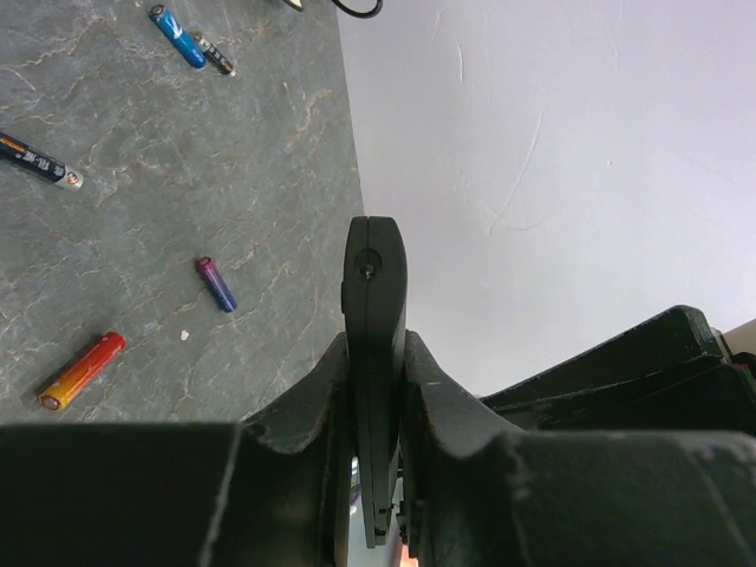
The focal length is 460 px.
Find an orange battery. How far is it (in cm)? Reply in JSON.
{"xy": [59, 395], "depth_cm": 18.9}
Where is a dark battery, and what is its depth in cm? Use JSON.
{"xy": [210, 52], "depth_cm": 31.8}
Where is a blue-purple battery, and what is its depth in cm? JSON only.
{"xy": [206, 266], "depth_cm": 29.7}
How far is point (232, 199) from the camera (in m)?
0.35
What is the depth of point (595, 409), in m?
0.18
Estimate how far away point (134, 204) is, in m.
0.25
